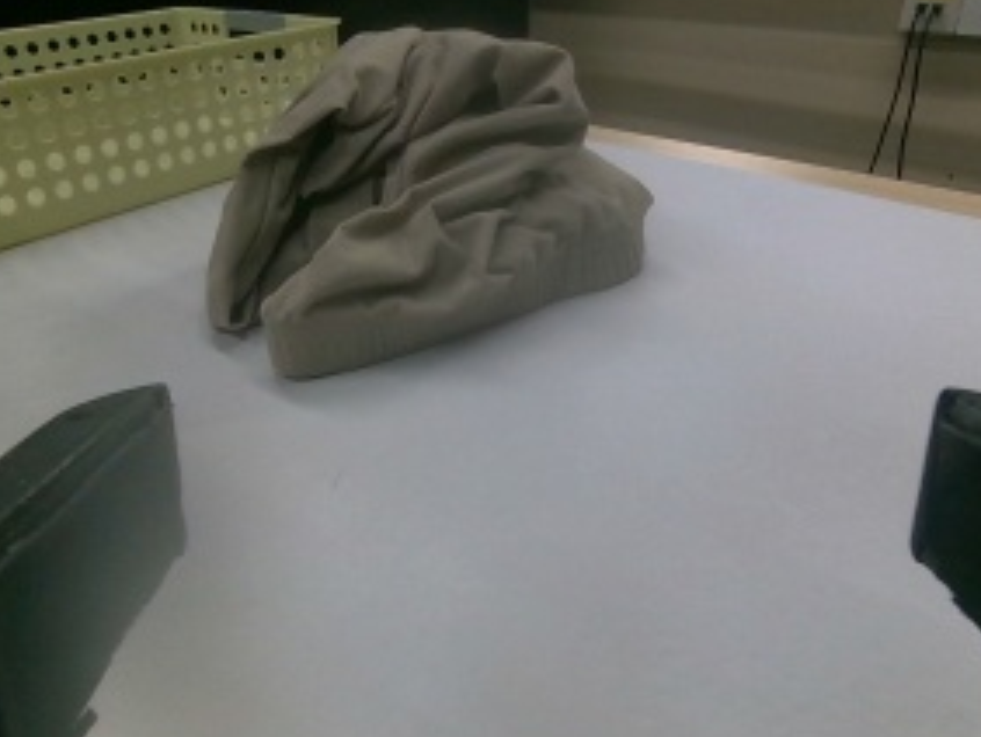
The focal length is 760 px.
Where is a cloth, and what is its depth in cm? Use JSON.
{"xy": [429, 210], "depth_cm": 27.0}
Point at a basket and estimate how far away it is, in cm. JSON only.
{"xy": [8, 133], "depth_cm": 36.7}
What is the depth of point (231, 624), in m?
0.185
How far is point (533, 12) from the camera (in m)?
1.662
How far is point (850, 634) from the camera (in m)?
0.174
